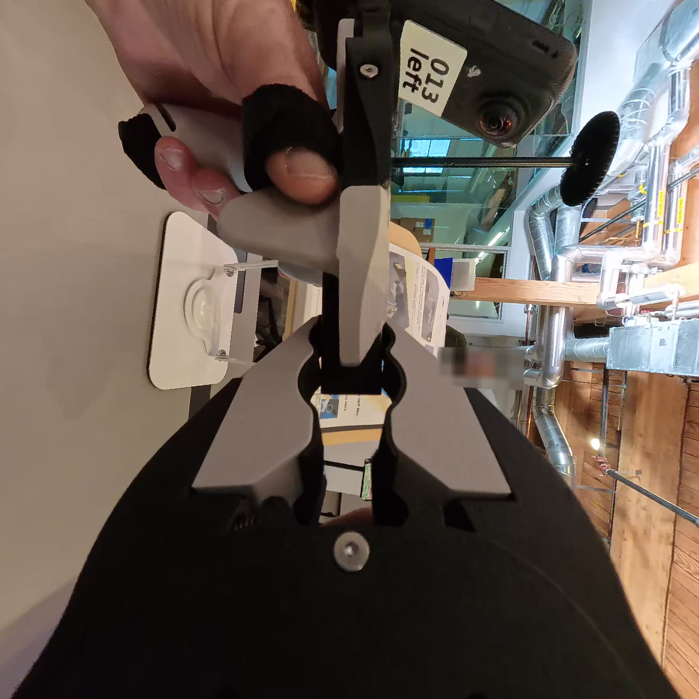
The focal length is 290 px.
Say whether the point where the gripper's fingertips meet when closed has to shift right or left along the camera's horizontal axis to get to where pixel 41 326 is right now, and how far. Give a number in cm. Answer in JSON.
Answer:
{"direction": "left", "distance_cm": 25.2}

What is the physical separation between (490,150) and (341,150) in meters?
6.04

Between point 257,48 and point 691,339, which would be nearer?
point 257,48

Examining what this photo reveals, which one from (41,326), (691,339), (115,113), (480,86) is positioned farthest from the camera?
(691,339)

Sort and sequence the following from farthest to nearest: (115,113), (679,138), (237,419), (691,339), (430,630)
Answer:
(679,138) > (691,339) > (115,113) > (237,419) > (430,630)

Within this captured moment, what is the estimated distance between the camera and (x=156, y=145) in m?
0.13

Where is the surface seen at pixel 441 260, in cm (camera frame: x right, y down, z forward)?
(51.4, -50.2, 164.7)

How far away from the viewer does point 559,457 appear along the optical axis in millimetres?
2859

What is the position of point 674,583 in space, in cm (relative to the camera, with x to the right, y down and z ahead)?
(263.8, 190.1, 238.4)

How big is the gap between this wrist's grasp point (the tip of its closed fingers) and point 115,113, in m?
0.34

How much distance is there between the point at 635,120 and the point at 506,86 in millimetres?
3441

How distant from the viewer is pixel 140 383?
0.34m

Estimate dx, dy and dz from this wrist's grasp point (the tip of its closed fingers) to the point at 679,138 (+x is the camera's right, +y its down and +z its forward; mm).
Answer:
(2661, -1692, 2216)

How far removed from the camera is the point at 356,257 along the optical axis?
9.0 centimetres

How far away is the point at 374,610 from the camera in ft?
0.14

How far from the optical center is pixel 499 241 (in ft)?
14.08

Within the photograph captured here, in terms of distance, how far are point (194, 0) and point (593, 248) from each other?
3.51 metres

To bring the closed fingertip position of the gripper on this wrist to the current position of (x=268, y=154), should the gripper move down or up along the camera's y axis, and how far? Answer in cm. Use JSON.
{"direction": "up", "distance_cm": 4.8}

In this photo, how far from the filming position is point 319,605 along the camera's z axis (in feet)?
0.14

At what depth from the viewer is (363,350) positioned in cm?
9.7

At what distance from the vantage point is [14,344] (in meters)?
0.22

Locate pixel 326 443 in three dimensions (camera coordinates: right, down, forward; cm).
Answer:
(-3.2, 12.9, 40.2)

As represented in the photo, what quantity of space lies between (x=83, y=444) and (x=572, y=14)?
5.69m

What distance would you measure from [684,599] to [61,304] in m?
4.06

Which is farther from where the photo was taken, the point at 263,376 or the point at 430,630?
the point at 263,376

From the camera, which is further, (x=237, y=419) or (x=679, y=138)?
(x=679, y=138)

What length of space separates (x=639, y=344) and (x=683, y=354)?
0.30 m
